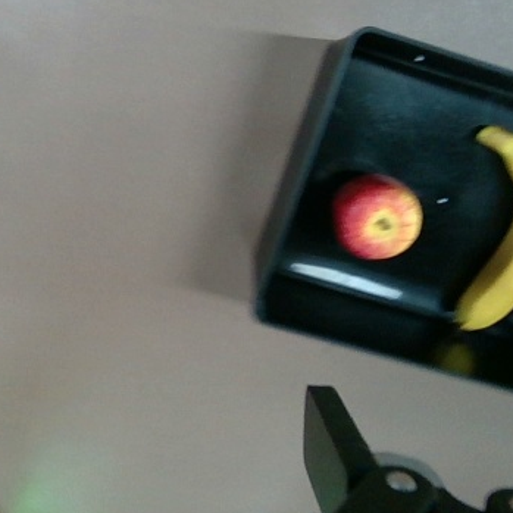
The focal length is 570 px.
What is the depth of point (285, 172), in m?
0.52
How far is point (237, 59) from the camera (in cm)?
50.4
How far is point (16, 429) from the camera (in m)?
0.63
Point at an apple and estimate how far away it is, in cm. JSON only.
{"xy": [378, 212], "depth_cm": 46.7}
